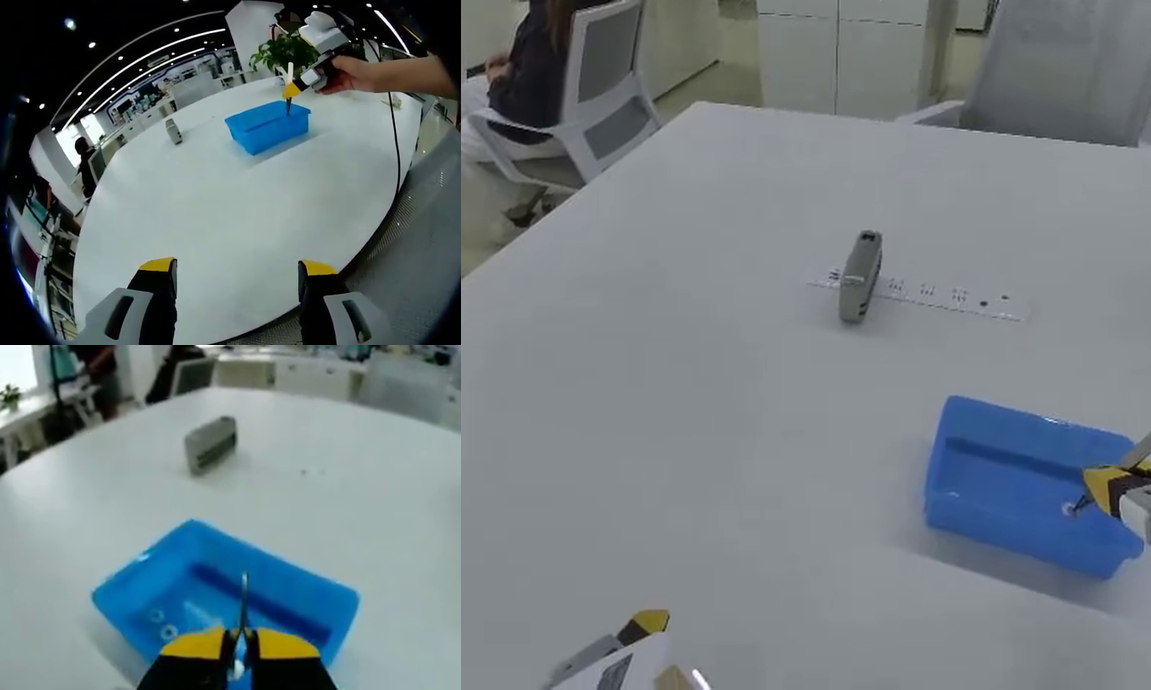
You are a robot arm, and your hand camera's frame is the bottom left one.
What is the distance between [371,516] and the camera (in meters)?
0.322

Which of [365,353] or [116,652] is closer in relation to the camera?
[116,652]

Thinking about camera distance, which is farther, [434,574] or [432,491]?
[432,491]

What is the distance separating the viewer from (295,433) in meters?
0.564

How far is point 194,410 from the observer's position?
0.781 meters

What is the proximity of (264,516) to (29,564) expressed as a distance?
32.3 centimetres

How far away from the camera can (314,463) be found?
0.446 metres

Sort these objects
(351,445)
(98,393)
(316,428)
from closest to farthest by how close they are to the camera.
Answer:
(351,445) < (316,428) < (98,393)

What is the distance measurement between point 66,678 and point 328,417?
0.766 metres

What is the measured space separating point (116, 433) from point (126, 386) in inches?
157.51

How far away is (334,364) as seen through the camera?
207.0 centimetres

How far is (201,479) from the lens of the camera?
424mm

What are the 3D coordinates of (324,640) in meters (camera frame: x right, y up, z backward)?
(0.076, -0.103, -0.195)

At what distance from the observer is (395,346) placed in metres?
3.661

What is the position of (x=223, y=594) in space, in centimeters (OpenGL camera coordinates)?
(-0.7, -7.2, -24.3)

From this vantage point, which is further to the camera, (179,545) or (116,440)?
(116,440)

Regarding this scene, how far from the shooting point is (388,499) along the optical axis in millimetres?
347

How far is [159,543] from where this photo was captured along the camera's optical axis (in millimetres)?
235

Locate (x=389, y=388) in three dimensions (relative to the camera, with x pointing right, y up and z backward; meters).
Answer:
(0.845, 0.672, -1.114)

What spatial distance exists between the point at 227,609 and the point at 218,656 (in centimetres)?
15.2

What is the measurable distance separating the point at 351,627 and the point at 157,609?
0.574 ft

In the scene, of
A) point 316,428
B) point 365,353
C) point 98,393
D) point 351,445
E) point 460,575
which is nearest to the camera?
point 460,575

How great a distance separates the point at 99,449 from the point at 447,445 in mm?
888
